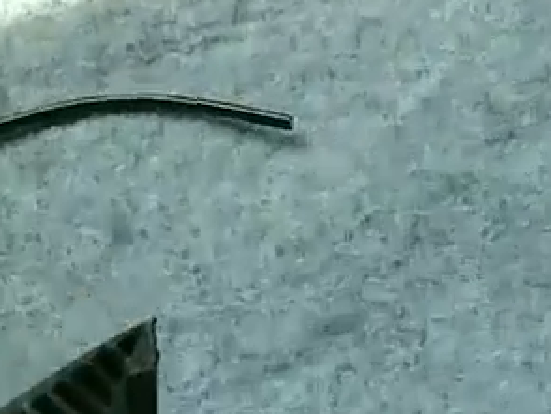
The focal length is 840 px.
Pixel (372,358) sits 207 mm from the camera.
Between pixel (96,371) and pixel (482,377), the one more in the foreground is pixel (96,371).
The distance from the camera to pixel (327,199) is 216 mm.
